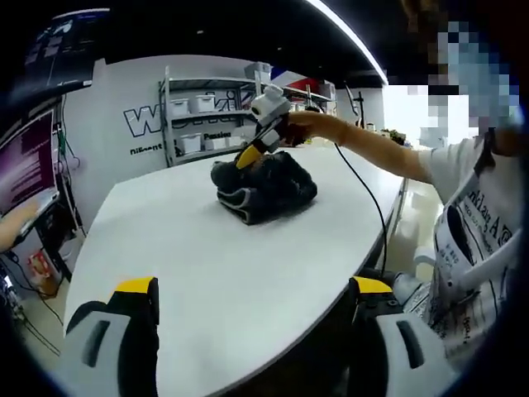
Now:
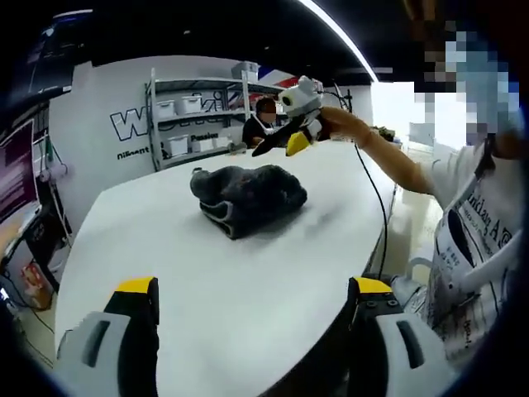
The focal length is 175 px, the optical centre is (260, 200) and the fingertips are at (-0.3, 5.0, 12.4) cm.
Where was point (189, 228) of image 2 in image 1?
[205, 217]
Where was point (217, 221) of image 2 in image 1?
[234, 208]
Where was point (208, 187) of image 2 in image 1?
[227, 175]
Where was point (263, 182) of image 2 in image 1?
[277, 168]
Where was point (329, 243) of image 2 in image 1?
[336, 232]
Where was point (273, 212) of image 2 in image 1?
[286, 203]
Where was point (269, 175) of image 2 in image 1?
[281, 162]
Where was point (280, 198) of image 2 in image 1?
[293, 188]
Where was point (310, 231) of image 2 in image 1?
[319, 222]
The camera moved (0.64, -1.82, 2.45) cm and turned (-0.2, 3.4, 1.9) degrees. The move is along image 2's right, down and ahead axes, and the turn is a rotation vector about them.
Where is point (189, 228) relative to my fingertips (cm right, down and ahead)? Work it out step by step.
In image 1: (205, 217)
Lens distortion: too large to triangulate
Depth by eye ≈ 31.5 cm
Right of the camera ≈ -13.6 cm
Down from the camera ≈ 5.5 cm
From the fingertips = (right, down, depth) − fingertips = (-13.6, 5.5, 31.5) − (-0.3, 5.0, 12.4) = (-13.3, 0.5, 19.1) cm
Between the fingers? no
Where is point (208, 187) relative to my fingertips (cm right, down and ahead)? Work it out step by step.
In image 1: (227, 175)
Lens distortion: too large to triangulate
Depth by eye ≈ 29.2 cm
Right of the camera ≈ -8.9 cm
Down from the camera ≈ -2.3 cm
From the fingertips = (right, down, depth) − fingertips = (-8.9, -2.3, 29.2) − (-0.3, 5.0, 12.4) = (-8.6, -7.3, 16.8) cm
Between the fingers? no
